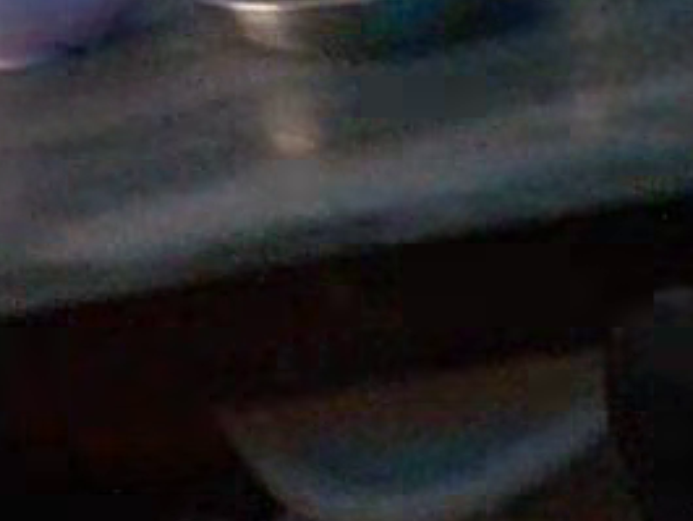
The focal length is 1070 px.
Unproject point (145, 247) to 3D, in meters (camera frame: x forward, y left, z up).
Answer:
(0.266, 0.051, 0.003)

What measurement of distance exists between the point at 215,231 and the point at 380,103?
0.071m

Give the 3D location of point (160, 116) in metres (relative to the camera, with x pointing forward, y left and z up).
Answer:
(0.327, 0.058, 0.044)

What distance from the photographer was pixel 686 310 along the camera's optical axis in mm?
99

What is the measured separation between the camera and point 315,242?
26.5cm

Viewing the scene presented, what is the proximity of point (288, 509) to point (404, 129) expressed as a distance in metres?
0.510

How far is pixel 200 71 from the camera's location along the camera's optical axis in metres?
0.349

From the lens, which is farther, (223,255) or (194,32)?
(194,32)

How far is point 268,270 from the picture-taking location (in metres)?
0.265

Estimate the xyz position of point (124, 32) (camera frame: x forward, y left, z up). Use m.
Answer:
(0.387, 0.082, 0.083)

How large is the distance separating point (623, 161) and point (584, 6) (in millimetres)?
92

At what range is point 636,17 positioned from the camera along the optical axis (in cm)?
32.9

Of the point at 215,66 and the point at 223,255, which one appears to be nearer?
the point at 223,255

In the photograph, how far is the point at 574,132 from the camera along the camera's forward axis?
280mm

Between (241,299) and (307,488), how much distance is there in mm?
491

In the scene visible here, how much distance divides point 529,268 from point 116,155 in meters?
0.123

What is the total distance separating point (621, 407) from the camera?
104 mm

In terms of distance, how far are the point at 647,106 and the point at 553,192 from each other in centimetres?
3.9

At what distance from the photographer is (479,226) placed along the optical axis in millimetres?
267

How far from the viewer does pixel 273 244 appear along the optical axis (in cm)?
26.5
